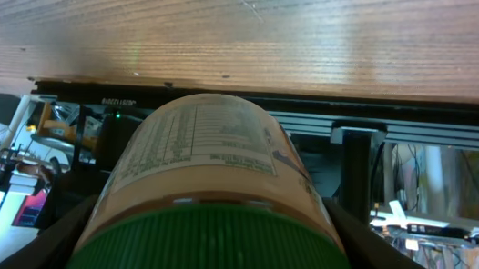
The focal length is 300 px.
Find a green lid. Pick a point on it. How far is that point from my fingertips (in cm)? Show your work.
Where the fingertips would meet: pixel (218, 212), depth ≈ 9.5 cm
Green lid: pixel (208, 235), depth ≈ 5.7 cm
Forward = object depth - fingertip depth = 5.7 - 9.5 = -3.8 cm
Right of the fingertips ≈ -0.2 cm
Down from the fingertips ≈ -0.9 cm
Total distance = √(forward² + right² + down²) = √((-3.8)² + (-0.2)² + (-0.9)²) = 3.9 cm
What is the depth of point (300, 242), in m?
0.06
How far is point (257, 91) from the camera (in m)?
0.29
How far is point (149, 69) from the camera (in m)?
0.29
